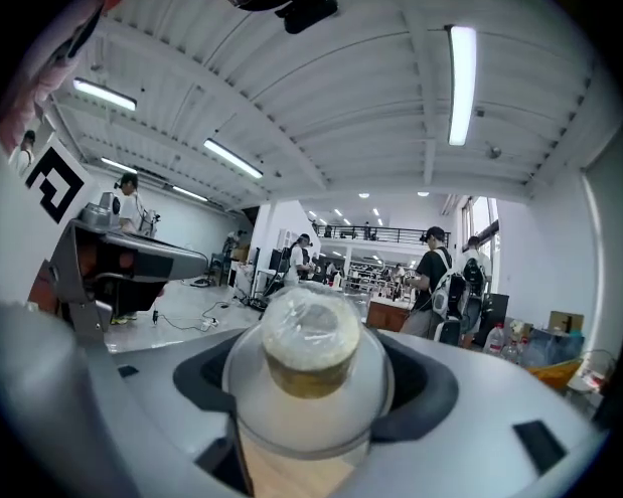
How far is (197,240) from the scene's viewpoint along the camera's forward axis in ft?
15.52

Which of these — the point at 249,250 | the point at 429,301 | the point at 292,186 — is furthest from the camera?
the point at 249,250

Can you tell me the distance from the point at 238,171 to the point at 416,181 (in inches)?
139.31

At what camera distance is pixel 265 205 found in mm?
4293

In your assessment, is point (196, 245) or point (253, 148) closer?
point (253, 148)

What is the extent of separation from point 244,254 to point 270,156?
2.82 metres

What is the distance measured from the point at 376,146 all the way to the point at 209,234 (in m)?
5.75

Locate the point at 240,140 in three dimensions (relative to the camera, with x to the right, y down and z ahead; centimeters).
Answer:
(-115.3, -176.8, 203.3)

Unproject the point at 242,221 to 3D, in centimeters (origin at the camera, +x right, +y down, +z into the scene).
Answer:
(-278.9, -110.3, 575.5)

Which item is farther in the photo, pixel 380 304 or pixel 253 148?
pixel 253 148

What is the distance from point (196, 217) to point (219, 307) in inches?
159.90

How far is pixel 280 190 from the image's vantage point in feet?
11.90

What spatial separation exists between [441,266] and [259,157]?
3.08 meters

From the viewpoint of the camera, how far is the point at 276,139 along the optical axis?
1858mm

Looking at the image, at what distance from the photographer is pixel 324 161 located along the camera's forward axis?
2.35 m

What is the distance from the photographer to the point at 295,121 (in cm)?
162.3

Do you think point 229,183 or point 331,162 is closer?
point 331,162

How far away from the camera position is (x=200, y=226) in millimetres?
4774

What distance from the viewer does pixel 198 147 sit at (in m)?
2.16

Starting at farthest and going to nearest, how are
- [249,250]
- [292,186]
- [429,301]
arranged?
1. [249,250]
2. [292,186]
3. [429,301]

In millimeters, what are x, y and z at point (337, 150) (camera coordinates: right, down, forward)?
(390, -1482, 2037)

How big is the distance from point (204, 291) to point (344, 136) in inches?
152.62

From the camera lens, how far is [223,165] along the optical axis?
2.81 m
